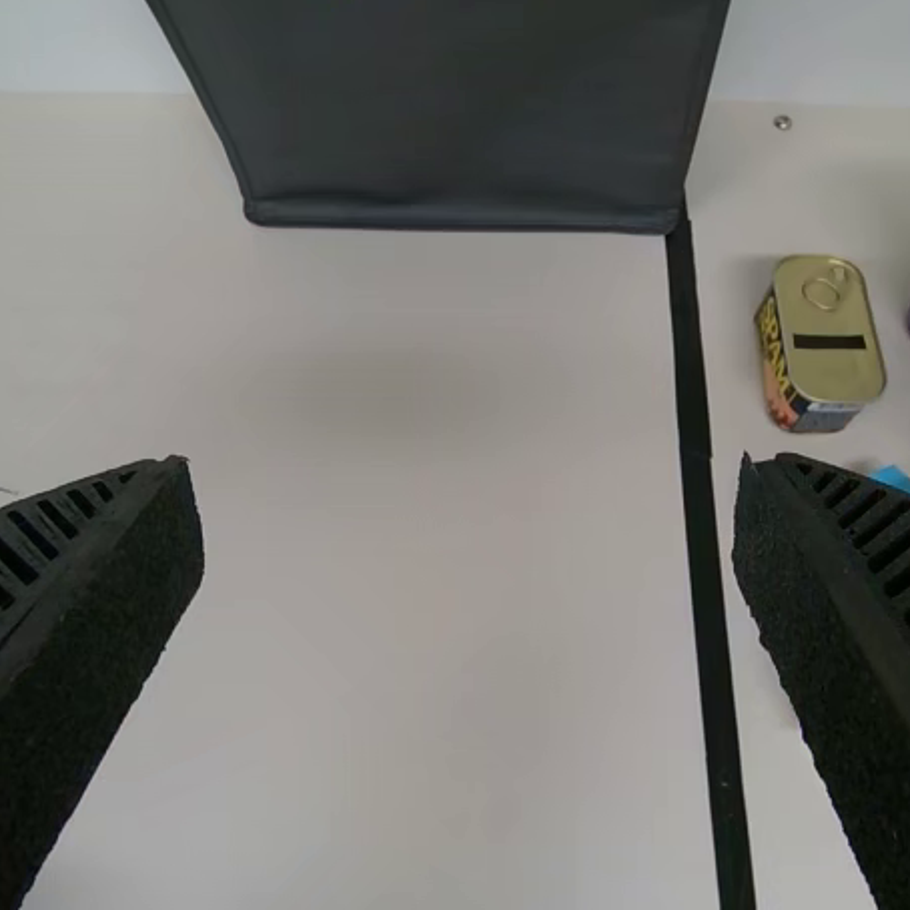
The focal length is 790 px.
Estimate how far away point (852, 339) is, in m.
0.458
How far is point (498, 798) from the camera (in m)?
0.394
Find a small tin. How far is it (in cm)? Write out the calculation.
Location: (824, 359)
Edge pixels: (809, 256), (830, 431)
Apparent size = √((830 − 809)² + (431 − 256)²) = 176 px
True size ≈ 10.9 cm
Depth = focal length × true size / apparent size = 790 × 10.9 / 176 = 48.9 cm
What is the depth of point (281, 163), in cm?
49.7
